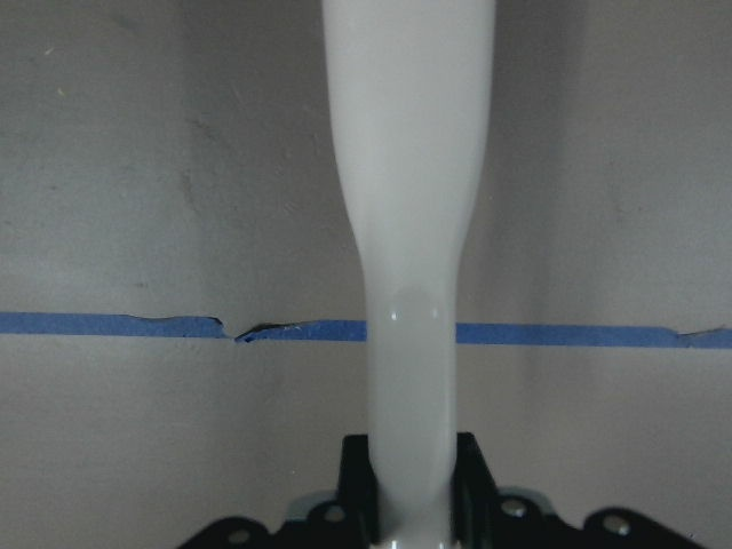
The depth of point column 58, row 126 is 18.9 cm.
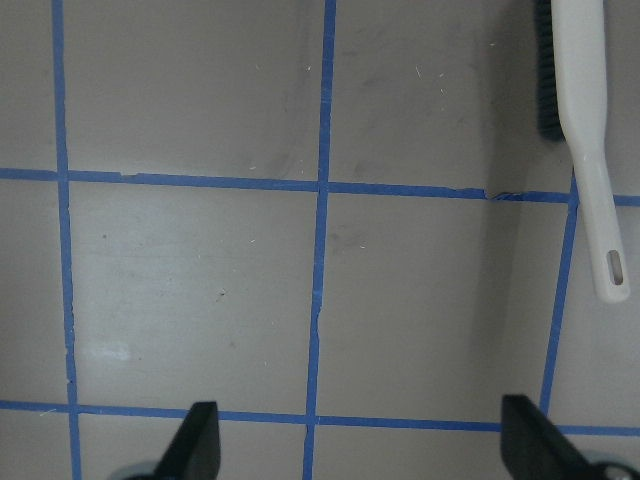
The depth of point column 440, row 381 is 47.2 cm.
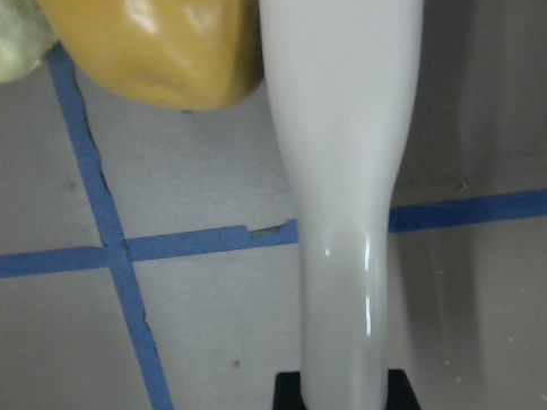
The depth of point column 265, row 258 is 20.5 cm.
